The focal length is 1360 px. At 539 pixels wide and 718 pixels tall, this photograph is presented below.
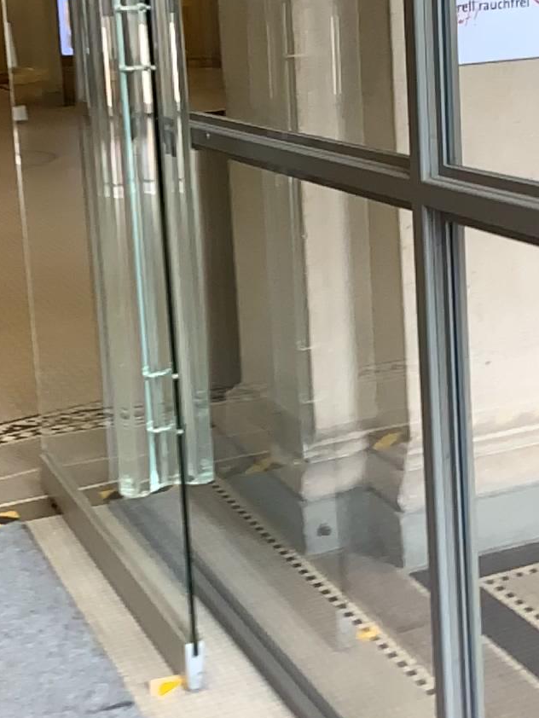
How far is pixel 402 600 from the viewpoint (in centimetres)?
323

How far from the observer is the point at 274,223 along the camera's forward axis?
137 inches

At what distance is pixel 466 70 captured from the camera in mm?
3270

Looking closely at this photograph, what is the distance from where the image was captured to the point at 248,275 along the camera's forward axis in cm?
378

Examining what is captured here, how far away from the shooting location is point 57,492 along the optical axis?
161 inches

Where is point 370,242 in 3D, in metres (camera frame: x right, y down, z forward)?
(0.26, -0.30, 3.47)

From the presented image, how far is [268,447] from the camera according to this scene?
12.4 ft

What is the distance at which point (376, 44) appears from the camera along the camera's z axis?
3.22 metres

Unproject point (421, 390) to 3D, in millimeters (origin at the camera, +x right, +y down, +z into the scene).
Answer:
(212, 42, 1909)

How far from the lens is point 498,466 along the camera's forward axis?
3570 mm

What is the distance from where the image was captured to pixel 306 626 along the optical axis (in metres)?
3.16
